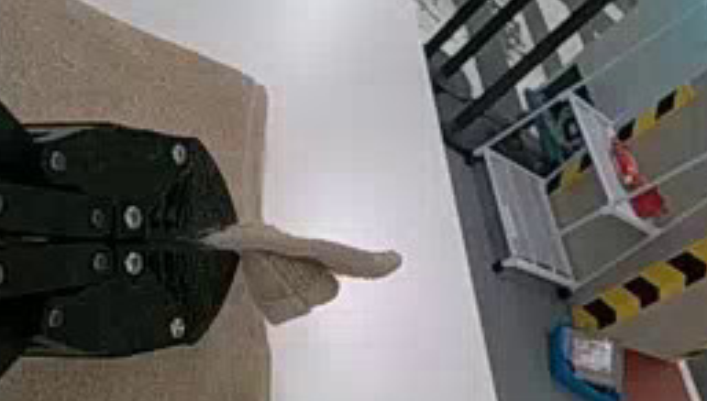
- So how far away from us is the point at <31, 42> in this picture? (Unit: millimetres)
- About 383 millimetres
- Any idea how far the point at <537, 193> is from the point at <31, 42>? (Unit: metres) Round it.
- About 2.30 metres
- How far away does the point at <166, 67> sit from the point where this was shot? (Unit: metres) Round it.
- About 0.44 metres
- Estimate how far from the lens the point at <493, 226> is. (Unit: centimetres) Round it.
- About 226 centimetres
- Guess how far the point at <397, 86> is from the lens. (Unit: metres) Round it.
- About 0.66 metres
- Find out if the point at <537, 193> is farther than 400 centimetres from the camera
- Nope
